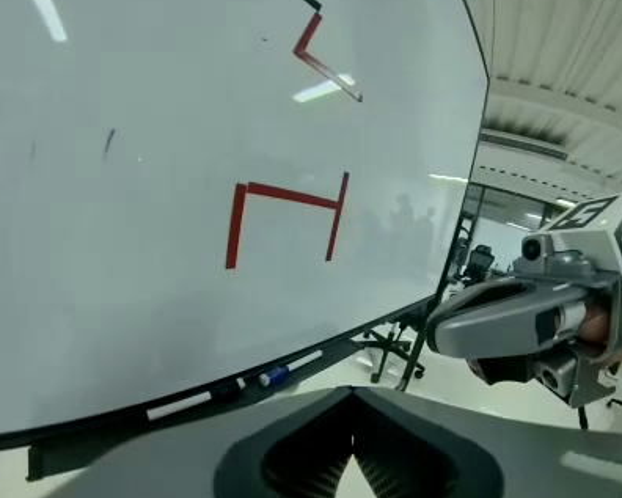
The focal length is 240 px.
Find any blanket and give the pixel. not in the image
Which one is closer up, the marker at [269, 376] or pixel [541, 341]? pixel [541, 341]
